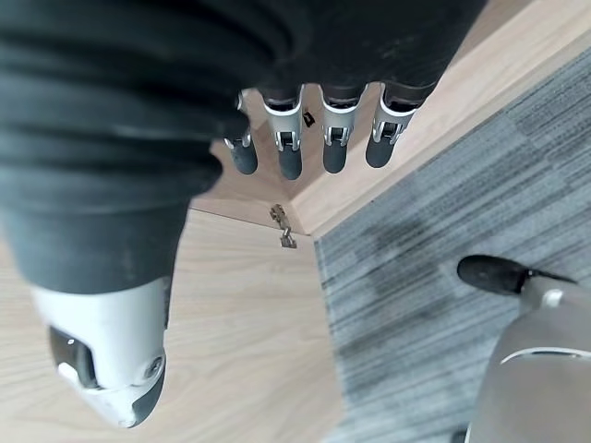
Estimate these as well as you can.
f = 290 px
From where the camera stands, is the spot at pixel <376, 266> or the spot at pixel <569, 189> closer?
a: the spot at pixel <569, 189>
b: the spot at pixel <376, 266>

a

From where the camera stands, is the spot at pixel <394, 291> or the spot at pixel <236, 61> closer?
a: the spot at pixel <236, 61>
b: the spot at pixel <394, 291>

a

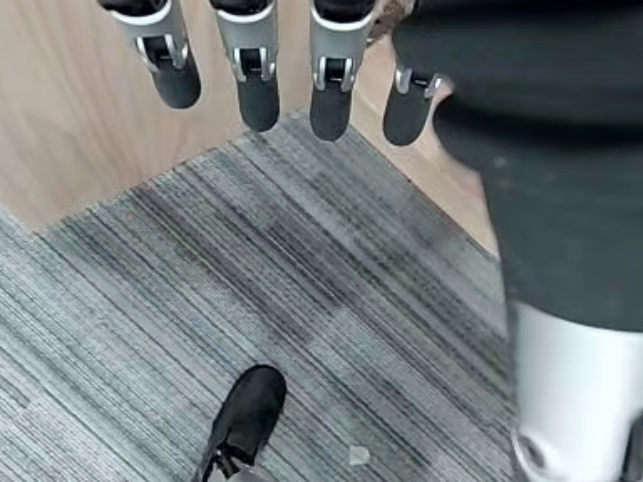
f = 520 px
From where the camera stands, is the spot at pixel <605, 430> or the spot at pixel <241, 250> closer?
a: the spot at pixel <241, 250>
b: the spot at pixel <605, 430>

b

From where the camera stands, is the spot at pixel <473, 143> or the spot at pixel <538, 429> closer?
a: the spot at pixel <538, 429>
b: the spot at pixel <473, 143>

b

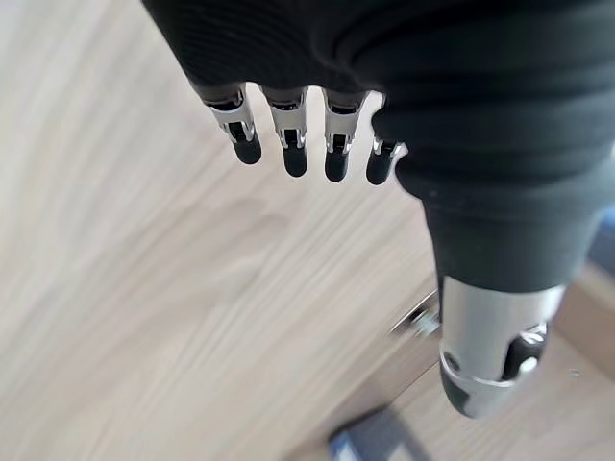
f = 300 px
From where the camera stands, is the spot at pixel <143, 83> or the spot at pixel <602, 17> closer?
a: the spot at pixel <602, 17>
b: the spot at pixel <143, 83>

a

From where the camera stands, is the spot at pixel <489, 167> or the spot at pixel <117, 189> closer?
a: the spot at pixel <489, 167>
b: the spot at pixel <117, 189>

a

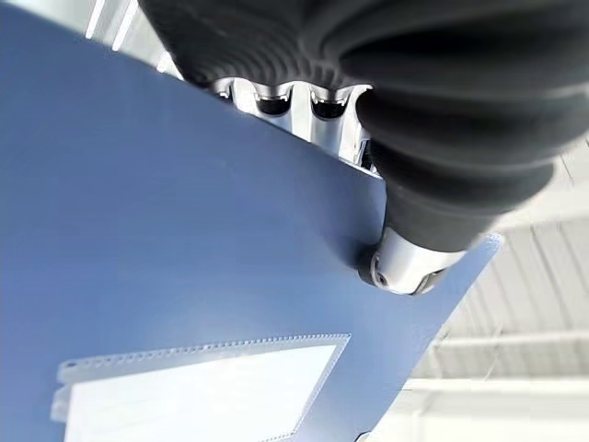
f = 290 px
From where the camera stands, is the spot at pixel <167, 258> or the spot at pixel <142, 80> closer?
a: the spot at pixel <142, 80>
b: the spot at pixel <167, 258>

a

